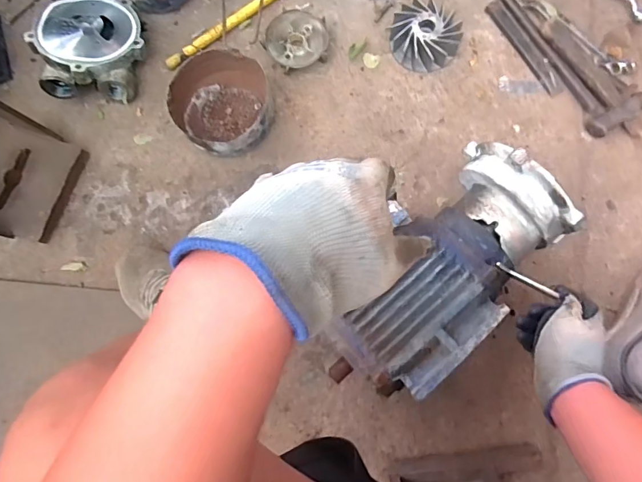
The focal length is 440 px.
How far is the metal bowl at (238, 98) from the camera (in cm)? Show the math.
Edges: (166, 102), (273, 103)
Real size: about 20.4 cm
Size in pixels = sqrt((273 - 166)^2 + (103 - 102)^2) = 107 px
Depth = focal length * real size / size in pixels = 440 * 20.4 / 107 = 83.9 cm
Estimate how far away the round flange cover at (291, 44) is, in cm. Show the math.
Edges: (261, 42), (328, 42)
Real size: about 13.6 cm
Size in pixels = 328 - 261 = 67 px
Depth = focal length * real size / size in pixels = 440 * 13.6 / 67 = 89.3 cm
